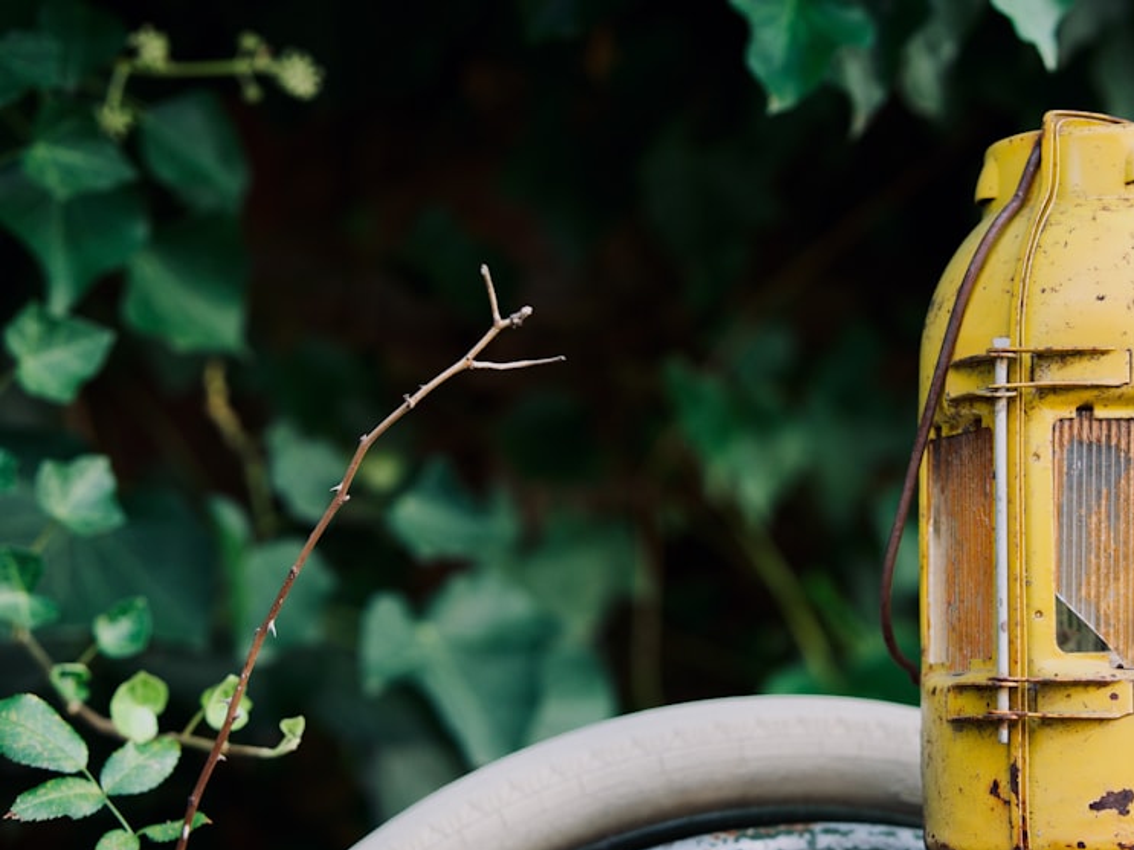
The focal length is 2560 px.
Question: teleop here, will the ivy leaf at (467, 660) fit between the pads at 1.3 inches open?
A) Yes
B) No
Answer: B) No

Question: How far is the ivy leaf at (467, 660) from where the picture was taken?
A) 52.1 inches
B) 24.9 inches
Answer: A) 52.1 inches

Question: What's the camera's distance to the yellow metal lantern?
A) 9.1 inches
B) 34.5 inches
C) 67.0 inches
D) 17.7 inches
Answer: B) 34.5 inches

